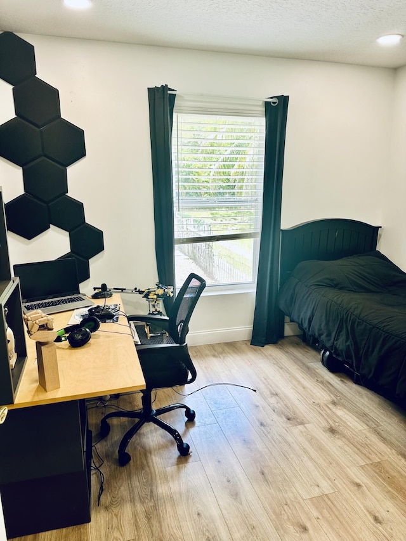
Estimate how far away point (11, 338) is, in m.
1.495
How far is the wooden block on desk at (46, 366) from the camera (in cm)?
146.6
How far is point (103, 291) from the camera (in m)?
2.748
